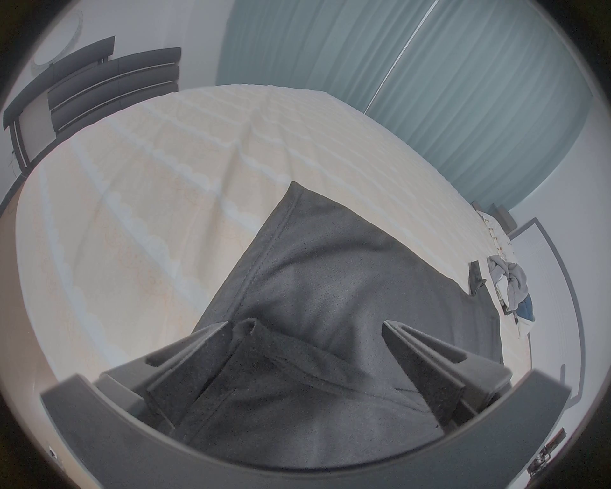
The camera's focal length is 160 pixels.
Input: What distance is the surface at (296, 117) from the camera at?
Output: 13.6 inches
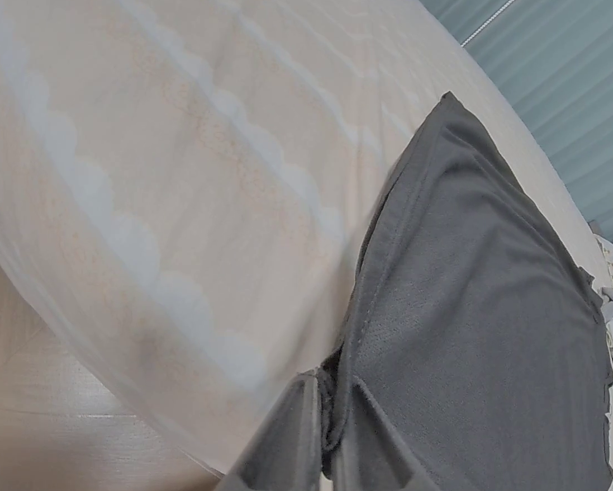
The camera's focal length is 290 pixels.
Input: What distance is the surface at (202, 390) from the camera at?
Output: 4.0 inches
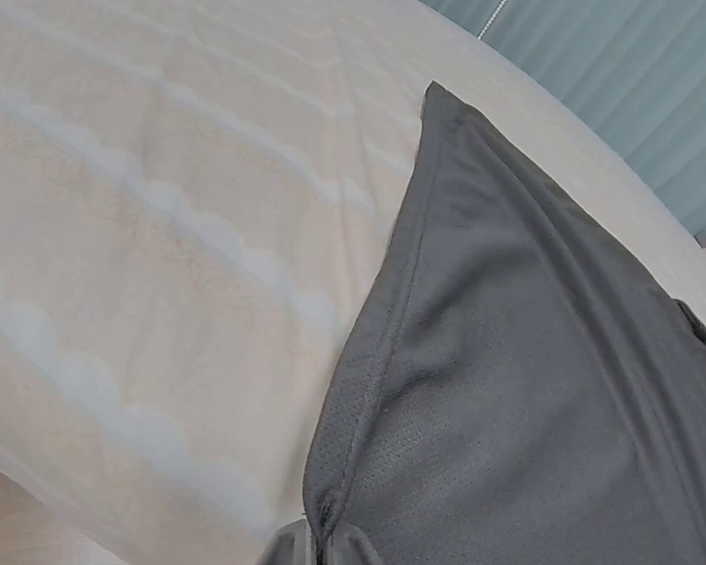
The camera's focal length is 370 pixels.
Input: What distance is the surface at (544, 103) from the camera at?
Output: 34.2 inches
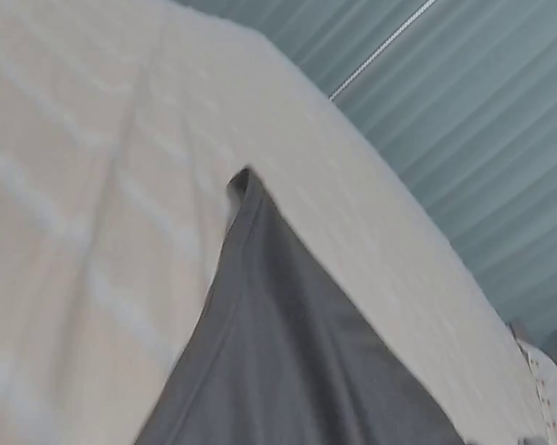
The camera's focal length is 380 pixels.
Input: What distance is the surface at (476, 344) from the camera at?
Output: 30.1 inches
